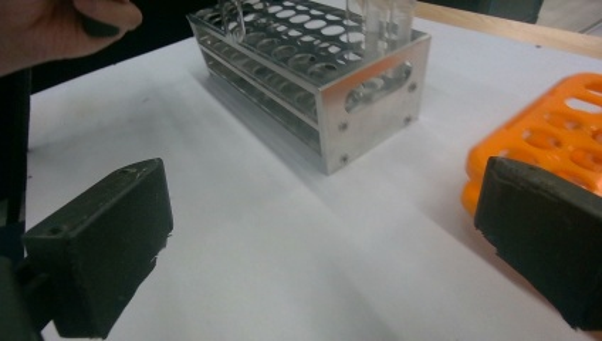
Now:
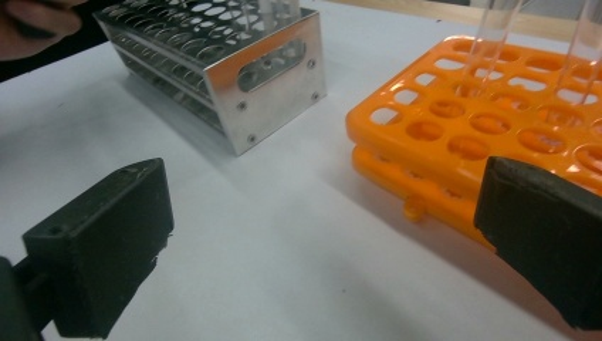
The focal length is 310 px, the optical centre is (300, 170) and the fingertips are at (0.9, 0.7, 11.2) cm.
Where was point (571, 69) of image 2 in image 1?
out of view
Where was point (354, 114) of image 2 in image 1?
[479, 150]
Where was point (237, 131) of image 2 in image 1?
[334, 151]
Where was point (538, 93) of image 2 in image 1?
out of view
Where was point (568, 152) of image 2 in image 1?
out of view
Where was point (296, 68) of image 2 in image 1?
[398, 91]
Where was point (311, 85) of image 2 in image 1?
[407, 108]
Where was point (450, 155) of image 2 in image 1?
out of view
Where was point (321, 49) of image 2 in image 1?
[424, 72]
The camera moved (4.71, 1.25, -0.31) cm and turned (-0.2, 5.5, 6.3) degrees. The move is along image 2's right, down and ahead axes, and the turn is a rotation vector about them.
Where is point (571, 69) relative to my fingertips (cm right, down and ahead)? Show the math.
In image 1: out of view, so can't triangulate
Depth ≈ 16.8 cm
Right of the camera ≈ 14.9 cm
Down from the camera ≈ -5.5 cm
Offset = (right, down, depth) - fingertips = (14.9, -5.5, 16.8) - (0.9, 0.7, 11.2) = (14.0, -6.2, 5.6) cm
Would the fingertips close on that exact spot? no
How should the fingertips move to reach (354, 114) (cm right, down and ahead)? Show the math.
In image 1: (479, 150)
Lens distortion: small
Corrected for the turn = (479, 150) rotated by (0.2, -5.5, -6.3) degrees = (438, 133)
Disparity in x = 438 - 354 = 84 px
Pixels from centre = 438 - 300 = 138 px
Depth = (focal length · move right - pixels from centre · move ahead) / disparity = (310 · 4.71 - 138 · (-0.31)) / 84 = (1460.1 - (-42.78)) / 84 = 1502.88 / 84 = 17.9 cm
Right of the camera = (x - centre x) · depth / focal length = (354 - 300) · 17.9 / 310 = 3.1 cm
Down from the camera = (y - centre y) · depth / focal length = (114 - 170) · 17.9 / 310 = -3.2 cm
Offset = (right, down, depth) - fingertips = (3.1, -3.2, 17.9) - (0.9, 0.7, 11.2) = (2.2, -3.9, 6.7) cm
Would the fingertips close on that exact spot? no
